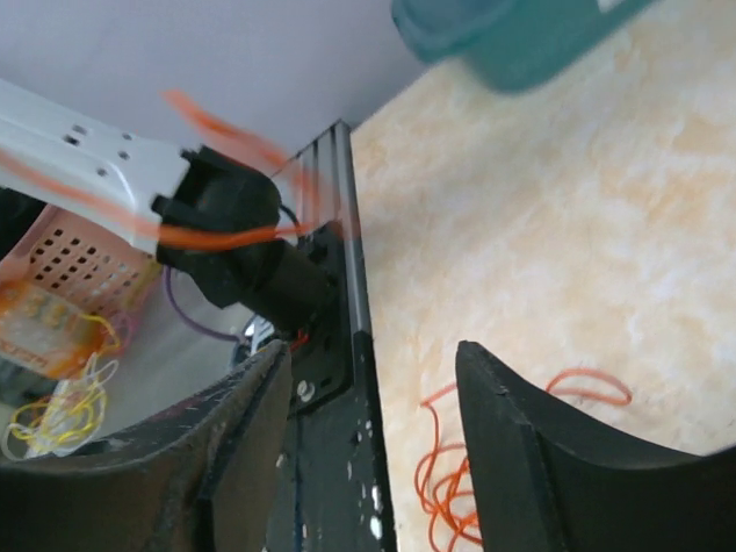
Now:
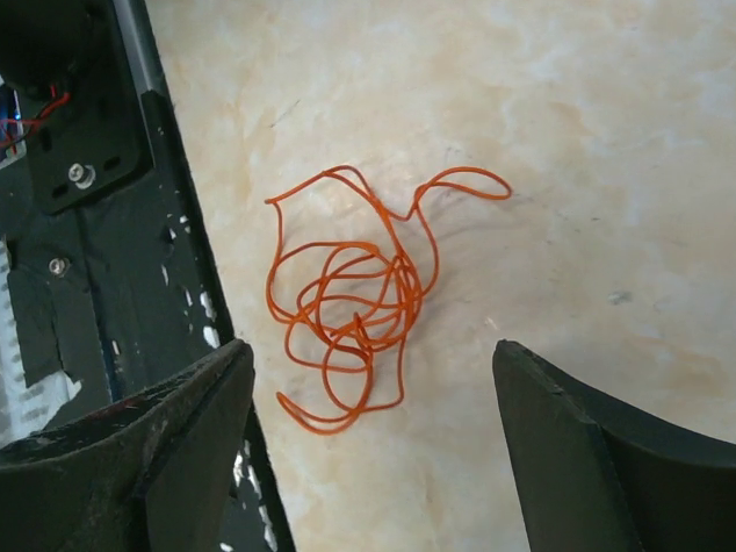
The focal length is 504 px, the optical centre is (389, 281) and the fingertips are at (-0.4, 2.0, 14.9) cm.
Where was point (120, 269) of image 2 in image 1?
[319, 464]
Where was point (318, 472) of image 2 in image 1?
out of view
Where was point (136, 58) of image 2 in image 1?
[354, 307]
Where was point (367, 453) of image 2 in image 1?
out of view
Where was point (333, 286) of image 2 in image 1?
[464, 481]
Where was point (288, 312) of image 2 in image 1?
[431, 502]
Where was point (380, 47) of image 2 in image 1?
[524, 285]
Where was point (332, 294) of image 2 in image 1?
[463, 489]
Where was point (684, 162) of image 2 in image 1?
out of view
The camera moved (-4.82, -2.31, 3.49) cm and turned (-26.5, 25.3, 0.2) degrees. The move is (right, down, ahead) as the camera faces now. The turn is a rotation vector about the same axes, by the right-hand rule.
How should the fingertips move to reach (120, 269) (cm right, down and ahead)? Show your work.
In image 1: (319, 464)
Lens distortion: small
Corrected for the turn = (319, 464) rotated by (26.5, -25.3, -0.2) degrees = (69, 230)
Disparity in x = 69 - 120 = -51 px
Pixels from centre = 69 - 389 = -320 px
Depth = (focal length × move right - pixels from centre × move ahead) / disparity = (504 × (-4.82) - (-320) × 3.49) / (-51) = (-2429.28 - (-1116.8)) / (-51) = -1312.48 / (-51) = 25.7 cm
Right of the camera ≈ -13.9 cm
Down from the camera ≈ -0.6 cm
Offset = (right, down, depth) - fingertips = (-13.9, -0.6, 25.7) - (-0.4, 2.0, 14.9) = (-13.5, -2.6, 10.8) cm
If I closed now, would that point be between the fingertips? no
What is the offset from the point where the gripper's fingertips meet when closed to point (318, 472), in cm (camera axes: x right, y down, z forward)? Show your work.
In image 1: out of view, so can't triangulate
Depth ≈ 21.9 cm
Right of the camera = (x - centre x) × depth / focal length = (318 - 389) × 21.9 / 504 = -3.1 cm
Down from the camera = (y - centre y) × depth / focal length = (472 - 281) × 21.9 / 504 = 8.3 cm
Offset = (right, down, depth) - fingertips = (-3.1, 8.3, 21.9) - (-0.4, 2.0, 14.9) = (-2.7, 6.3, 7.0) cm
If I closed now, would that point be between the fingertips? no
